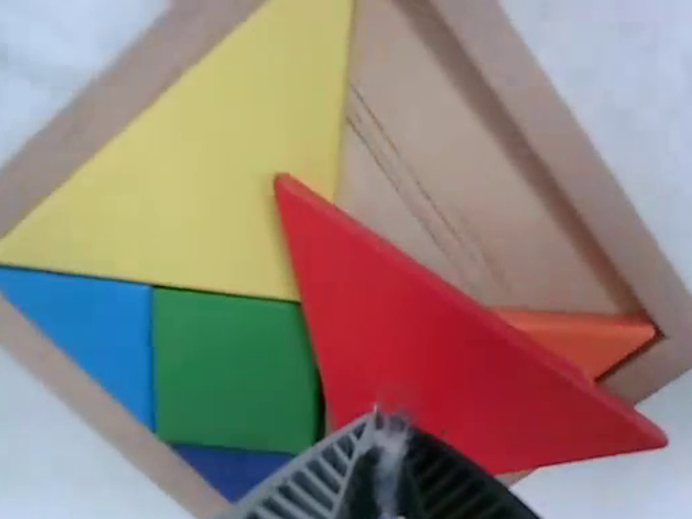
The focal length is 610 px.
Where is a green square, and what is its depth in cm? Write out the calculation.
Position in the image: (230, 366)
Opposite edges: (155, 370), (314, 370)
Span in the image = 314 - 155 = 159 px
True span ~ 3.5 cm
Distance from the camera = focal length * true span / span in the image = 610 * 3.5 / 159 = 13.4 cm
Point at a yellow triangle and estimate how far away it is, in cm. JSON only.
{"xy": [203, 163], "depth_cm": 12.0}
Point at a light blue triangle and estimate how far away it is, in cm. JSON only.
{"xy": [88, 325], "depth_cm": 13.0}
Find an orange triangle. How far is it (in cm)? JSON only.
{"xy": [589, 339], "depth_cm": 13.1}
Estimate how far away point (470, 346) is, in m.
0.126
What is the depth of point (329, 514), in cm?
9.6
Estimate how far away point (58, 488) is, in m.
0.152
